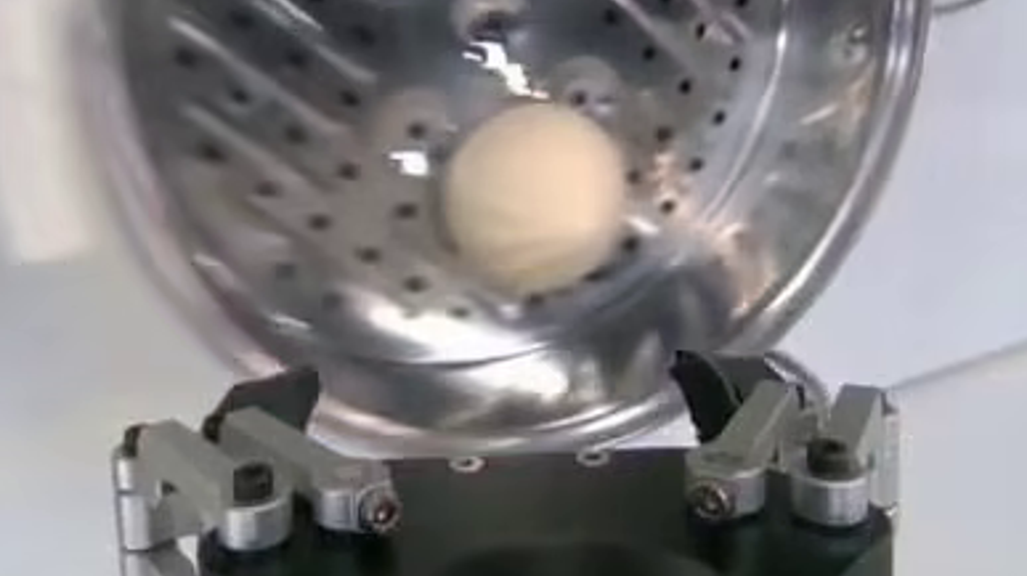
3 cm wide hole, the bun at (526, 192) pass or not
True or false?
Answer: false
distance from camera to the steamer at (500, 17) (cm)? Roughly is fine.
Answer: roughly 35 cm
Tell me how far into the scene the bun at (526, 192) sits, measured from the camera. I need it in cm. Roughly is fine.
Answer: roughly 32 cm
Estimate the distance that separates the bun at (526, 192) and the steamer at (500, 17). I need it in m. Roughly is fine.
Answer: roughly 0.07 m
